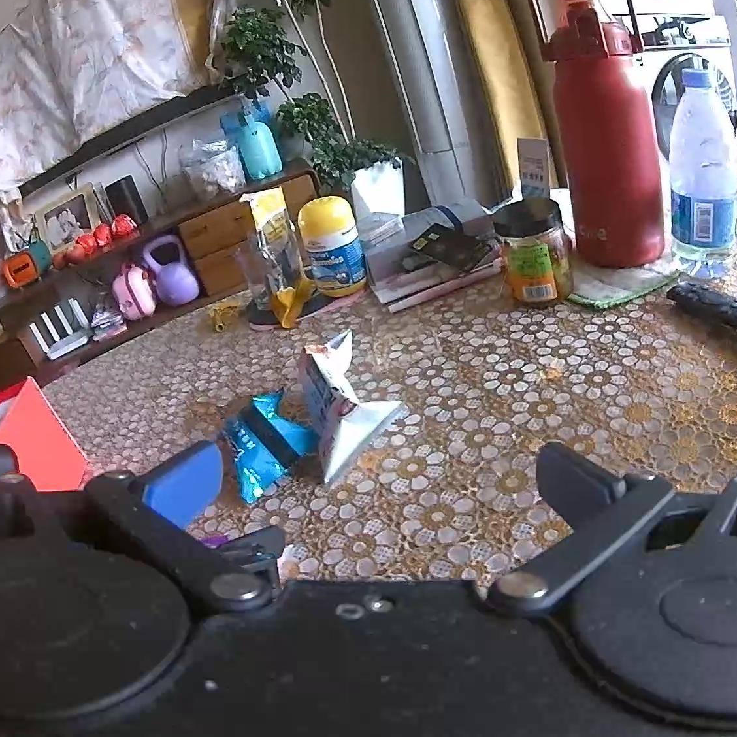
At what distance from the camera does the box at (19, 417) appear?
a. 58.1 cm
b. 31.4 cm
b

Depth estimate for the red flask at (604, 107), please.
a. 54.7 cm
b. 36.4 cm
b

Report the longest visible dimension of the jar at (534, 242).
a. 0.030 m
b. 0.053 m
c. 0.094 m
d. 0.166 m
c

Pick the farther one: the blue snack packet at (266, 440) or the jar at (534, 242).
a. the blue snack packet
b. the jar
b

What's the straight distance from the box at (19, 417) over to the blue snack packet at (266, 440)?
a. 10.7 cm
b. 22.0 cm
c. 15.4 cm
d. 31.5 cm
b

